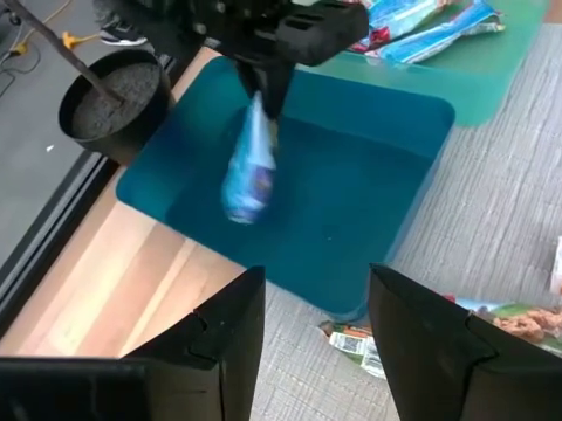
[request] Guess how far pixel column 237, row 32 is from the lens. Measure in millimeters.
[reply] 273 mm
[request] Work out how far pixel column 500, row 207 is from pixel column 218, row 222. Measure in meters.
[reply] 0.255 m
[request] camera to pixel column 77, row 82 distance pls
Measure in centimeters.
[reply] 40.2 cm
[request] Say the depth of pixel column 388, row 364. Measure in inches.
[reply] 3.5 in
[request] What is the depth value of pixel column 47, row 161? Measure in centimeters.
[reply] 201.8 cm
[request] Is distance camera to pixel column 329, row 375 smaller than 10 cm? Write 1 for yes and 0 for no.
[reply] 0
